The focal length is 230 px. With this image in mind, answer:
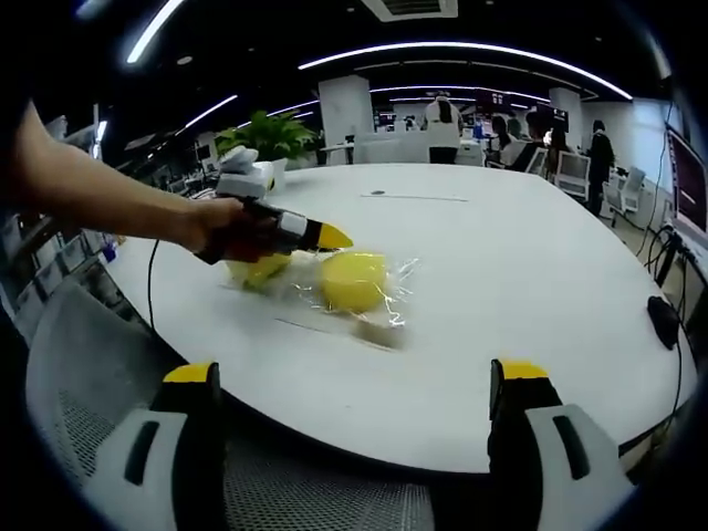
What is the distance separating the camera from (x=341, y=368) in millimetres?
194

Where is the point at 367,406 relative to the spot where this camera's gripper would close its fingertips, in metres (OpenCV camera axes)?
(-0.002, 0.060, 0.032)

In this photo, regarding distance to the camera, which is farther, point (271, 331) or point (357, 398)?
point (271, 331)

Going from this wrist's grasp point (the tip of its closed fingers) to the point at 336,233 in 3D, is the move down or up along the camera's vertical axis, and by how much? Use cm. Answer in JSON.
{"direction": "up", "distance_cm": 9.3}

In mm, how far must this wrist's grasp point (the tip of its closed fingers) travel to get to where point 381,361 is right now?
78

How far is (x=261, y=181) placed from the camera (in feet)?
0.842

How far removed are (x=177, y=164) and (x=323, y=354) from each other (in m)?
6.777

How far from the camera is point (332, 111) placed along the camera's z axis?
15.117 ft

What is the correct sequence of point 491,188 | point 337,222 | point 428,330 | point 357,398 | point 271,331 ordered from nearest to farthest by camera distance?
point 357,398
point 428,330
point 271,331
point 337,222
point 491,188

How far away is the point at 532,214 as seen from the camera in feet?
1.431

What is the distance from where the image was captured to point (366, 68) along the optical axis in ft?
12.799

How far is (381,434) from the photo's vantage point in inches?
5.40

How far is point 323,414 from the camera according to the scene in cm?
15.6

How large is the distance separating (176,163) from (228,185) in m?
6.605

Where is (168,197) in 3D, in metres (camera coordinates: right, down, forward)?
(-0.209, -0.072, 0.190)

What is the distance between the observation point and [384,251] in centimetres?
35.9

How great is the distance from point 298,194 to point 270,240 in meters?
0.531

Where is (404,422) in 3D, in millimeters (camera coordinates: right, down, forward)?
(37, 121, 143)

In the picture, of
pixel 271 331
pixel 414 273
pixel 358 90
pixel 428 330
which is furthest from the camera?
pixel 358 90

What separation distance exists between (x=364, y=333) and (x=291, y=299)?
11.1 cm

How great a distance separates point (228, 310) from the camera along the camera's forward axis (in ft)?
0.909

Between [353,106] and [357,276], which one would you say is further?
[353,106]

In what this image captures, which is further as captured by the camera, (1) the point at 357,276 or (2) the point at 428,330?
(1) the point at 357,276

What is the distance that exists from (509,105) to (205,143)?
665.8 cm

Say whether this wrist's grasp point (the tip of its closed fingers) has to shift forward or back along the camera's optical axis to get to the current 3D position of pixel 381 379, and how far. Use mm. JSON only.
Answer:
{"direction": "forward", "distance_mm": 52}

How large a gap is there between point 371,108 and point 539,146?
447.1 cm

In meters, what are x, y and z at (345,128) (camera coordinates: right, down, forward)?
(-0.233, -3.073, 4.748)
